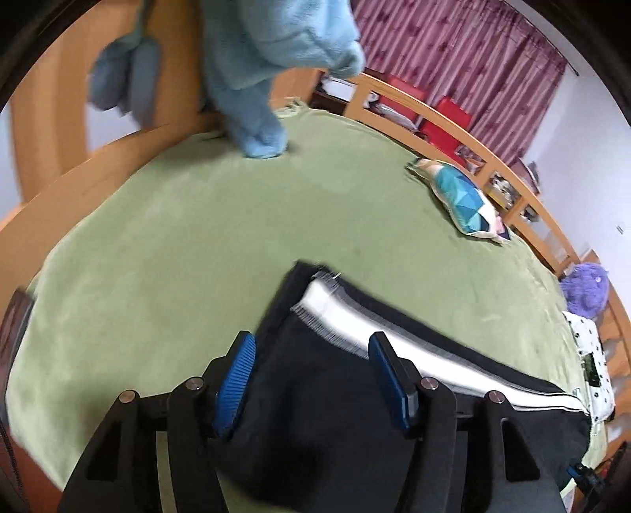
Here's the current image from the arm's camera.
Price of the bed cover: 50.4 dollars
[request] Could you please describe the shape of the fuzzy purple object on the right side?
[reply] The fuzzy purple object is roughly round, like a ball.
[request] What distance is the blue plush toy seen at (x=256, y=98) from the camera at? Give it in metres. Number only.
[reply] 0.370
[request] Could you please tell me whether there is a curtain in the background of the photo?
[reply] Yes, there is a patterned curtain in the background.
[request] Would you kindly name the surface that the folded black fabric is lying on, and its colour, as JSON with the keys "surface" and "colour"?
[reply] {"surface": "bed", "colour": "green"}
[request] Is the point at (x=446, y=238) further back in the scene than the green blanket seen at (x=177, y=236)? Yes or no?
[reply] yes
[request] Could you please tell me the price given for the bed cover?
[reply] The price given for the bed cover is 50.4 dollars.
